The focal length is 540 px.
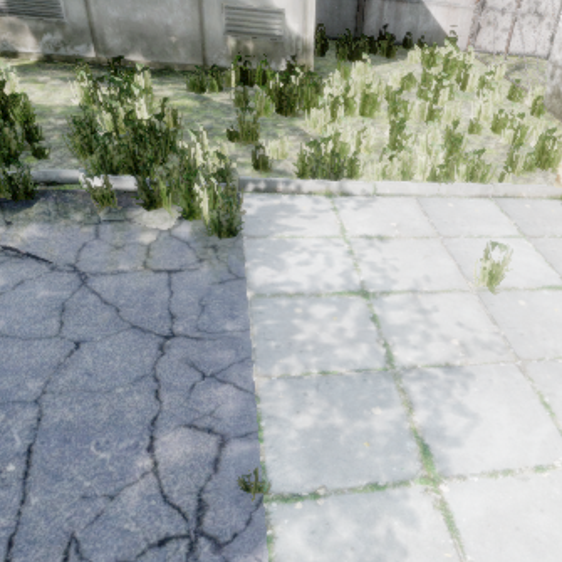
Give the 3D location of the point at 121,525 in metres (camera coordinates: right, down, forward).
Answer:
(-0.80, 1.27, 2.78)

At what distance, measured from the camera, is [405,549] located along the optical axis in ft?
8.46

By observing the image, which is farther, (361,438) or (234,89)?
(234,89)

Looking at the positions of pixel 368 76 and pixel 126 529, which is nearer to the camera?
pixel 126 529

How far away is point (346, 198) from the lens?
20.5 ft

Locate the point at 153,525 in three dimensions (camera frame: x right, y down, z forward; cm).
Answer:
(-64, 127, 277)

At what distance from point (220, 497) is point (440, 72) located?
9.56 m

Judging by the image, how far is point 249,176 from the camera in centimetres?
625

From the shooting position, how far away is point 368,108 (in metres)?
8.68

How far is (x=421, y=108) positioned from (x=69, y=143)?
16.6ft

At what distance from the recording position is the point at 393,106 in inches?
320

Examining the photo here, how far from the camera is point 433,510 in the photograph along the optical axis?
2766 mm

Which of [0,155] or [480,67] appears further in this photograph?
[480,67]

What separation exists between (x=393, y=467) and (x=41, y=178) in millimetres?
4776

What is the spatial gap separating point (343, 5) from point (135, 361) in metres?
12.0

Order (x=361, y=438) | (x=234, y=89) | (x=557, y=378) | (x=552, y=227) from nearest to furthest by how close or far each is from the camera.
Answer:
1. (x=361, y=438)
2. (x=557, y=378)
3. (x=552, y=227)
4. (x=234, y=89)

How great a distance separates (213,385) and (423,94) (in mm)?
7583

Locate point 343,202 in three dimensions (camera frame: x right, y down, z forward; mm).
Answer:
(739, -847, 6156)

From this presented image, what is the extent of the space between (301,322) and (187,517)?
183 cm

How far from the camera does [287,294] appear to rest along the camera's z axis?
15.0ft

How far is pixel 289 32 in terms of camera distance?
10.1 meters

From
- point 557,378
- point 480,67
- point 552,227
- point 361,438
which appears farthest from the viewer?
point 480,67

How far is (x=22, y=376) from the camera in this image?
147 inches
